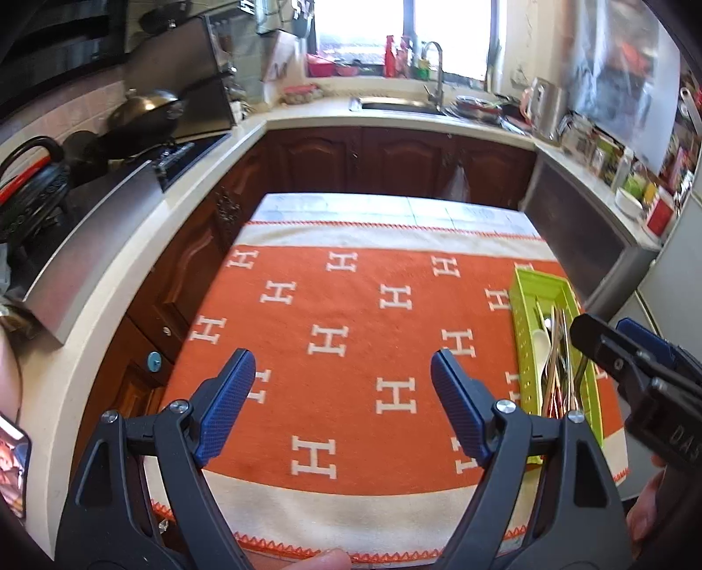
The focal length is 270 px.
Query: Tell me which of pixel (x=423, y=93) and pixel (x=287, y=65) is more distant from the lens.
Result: pixel (x=423, y=93)
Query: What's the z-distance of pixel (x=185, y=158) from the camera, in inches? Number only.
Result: 32.0
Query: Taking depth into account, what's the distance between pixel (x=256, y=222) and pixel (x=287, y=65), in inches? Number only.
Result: 52.3
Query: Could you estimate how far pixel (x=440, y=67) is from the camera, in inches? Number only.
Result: 49.4
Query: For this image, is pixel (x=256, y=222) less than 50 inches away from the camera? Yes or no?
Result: yes
